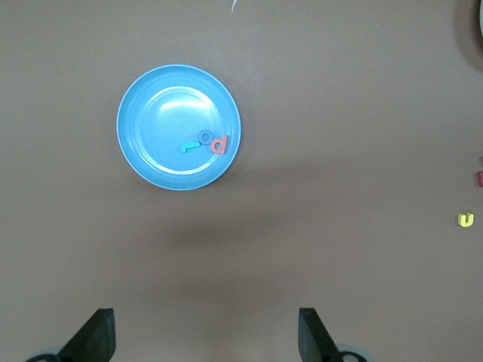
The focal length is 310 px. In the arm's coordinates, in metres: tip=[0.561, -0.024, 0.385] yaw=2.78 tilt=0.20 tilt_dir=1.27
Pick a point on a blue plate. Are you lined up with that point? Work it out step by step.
Blue plate: pixel (179, 122)
Spot straight below the gripper: (218, 170)
Gap right in the picture ≈ -0.062 m
Gap up in the picture ≈ 0.079 m
Picture right, in the arm's axes = (cos(yaw), sin(yaw)) = (cos(2.78), sin(2.78)) = (-0.935, 0.354)
Picture up, in the arm's axes = (-sin(yaw), cos(yaw)) = (-0.354, -0.935)
Move = gap right · picture right + gap up · picture up = -0.062 · (-0.935, 0.354) + 0.079 · (-0.354, -0.935) = (0.030, -0.096) m
New position = tip + move = (0.561, -0.024) + (0.030, -0.096) = (0.591, -0.120) m
Distance to move = √(0.030² + (-0.096)²) = 0.101 m
Lined up (within 0.02 m)? 0.101 ≥ 0.02, so no
